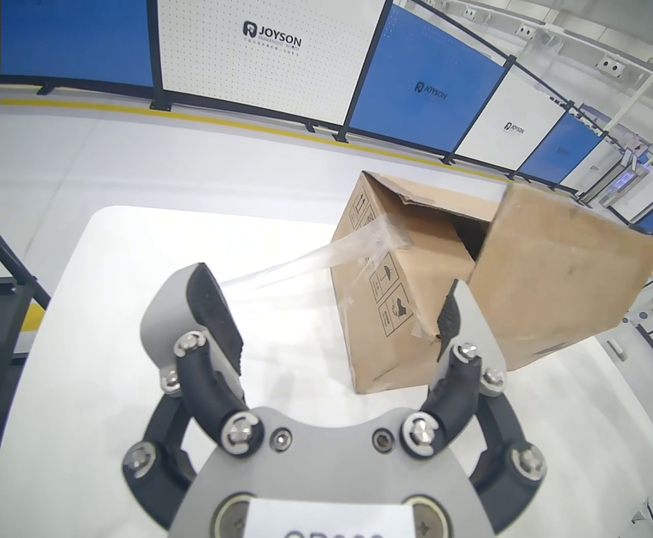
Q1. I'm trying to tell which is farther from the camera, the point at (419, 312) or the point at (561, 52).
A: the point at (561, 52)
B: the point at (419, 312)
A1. A: the point at (561, 52)

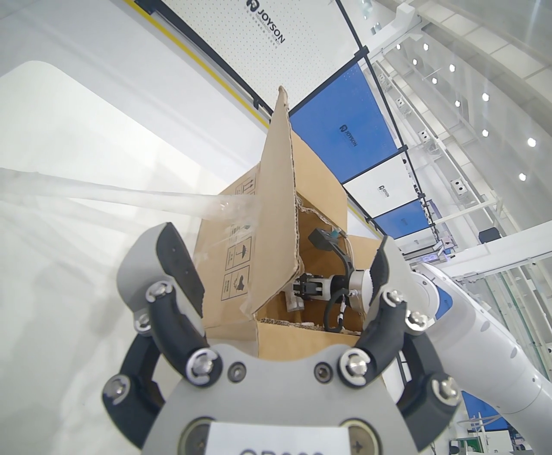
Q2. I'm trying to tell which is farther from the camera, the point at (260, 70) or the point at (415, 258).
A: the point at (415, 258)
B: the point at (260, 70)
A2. A: the point at (415, 258)

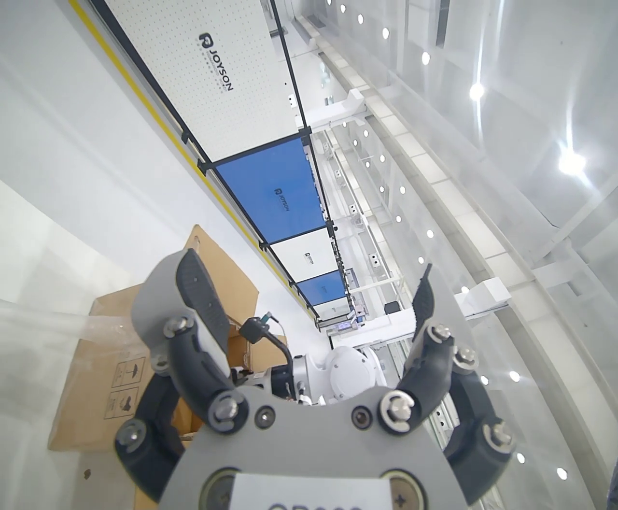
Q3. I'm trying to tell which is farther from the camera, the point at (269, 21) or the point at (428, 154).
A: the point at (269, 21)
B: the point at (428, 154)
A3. B: the point at (428, 154)

